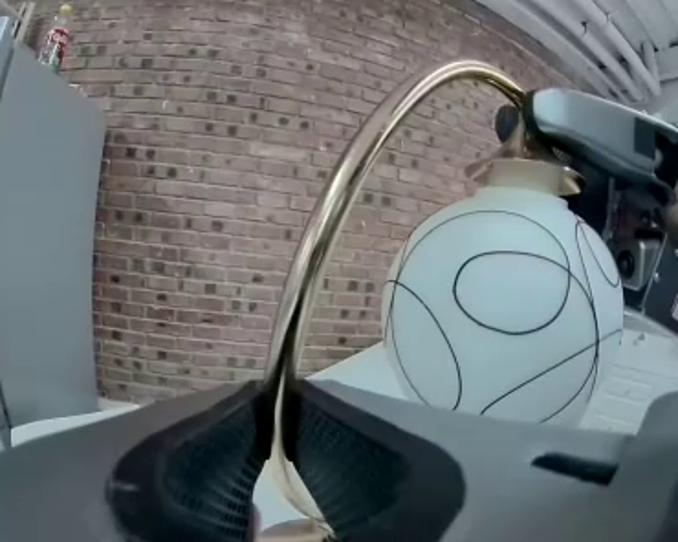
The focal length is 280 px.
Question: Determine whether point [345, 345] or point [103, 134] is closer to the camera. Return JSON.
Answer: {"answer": "point [103, 134]"}

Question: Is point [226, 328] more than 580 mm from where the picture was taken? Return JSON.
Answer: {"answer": true}

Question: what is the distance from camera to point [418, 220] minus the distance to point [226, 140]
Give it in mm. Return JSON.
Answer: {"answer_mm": 337}

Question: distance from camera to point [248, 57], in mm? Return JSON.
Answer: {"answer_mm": 823}

